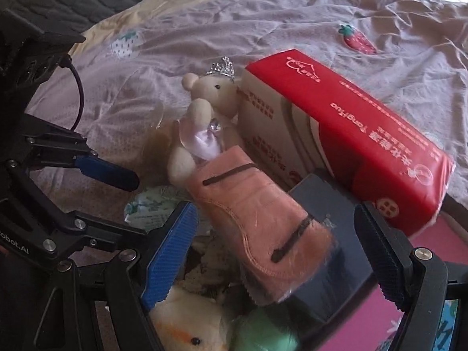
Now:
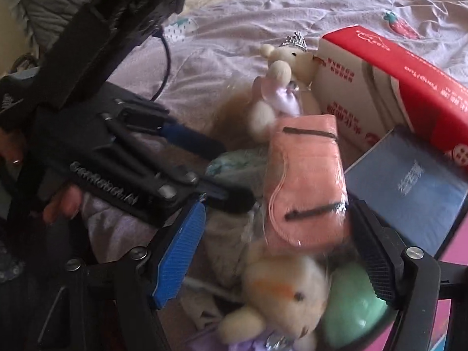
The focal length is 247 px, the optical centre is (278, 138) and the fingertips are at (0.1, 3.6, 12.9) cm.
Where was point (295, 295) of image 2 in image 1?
[192, 339]
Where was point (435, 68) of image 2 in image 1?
[372, 101]
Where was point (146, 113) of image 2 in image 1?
[61, 149]
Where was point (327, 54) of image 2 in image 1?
[249, 87]
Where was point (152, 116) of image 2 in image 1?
[69, 151]
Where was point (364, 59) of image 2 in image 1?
[284, 96]
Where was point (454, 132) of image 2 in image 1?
[379, 182]
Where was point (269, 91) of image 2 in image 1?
[187, 136]
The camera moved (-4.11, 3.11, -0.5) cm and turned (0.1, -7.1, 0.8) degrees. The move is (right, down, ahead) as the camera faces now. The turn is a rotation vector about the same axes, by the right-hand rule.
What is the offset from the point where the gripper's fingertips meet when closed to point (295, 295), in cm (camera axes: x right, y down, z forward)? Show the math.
Same point in image 1: (192, 339)
Lens distortion: too large to triangulate
Estimated depth ≈ 10.1 cm
Right of the camera ≈ 0.8 cm
Down from the camera ≈ 7.6 cm
Offset = (right, down, depth) − fingertips = (0.8, 7.6, 10.1) − (0.1, 3.6, 12.9) = (0.7, 4.0, -2.8) cm
Is that point where the fingertips would close? no
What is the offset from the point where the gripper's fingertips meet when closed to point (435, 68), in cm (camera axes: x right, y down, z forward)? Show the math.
Same point in image 1: (372, 101)
Lens distortion: too large to triangulate
Estimated depth ≈ 17.4 cm
Right of the camera ≈ 13.5 cm
Down from the camera ≈ -6.0 cm
Offset = (right, down, depth) − fingertips = (13.5, -6.0, 17.4) − (0.1, 3.6, 12.9) = (13.4, -9.6, 4.5) cm
Is that point where the fingertips would close? no
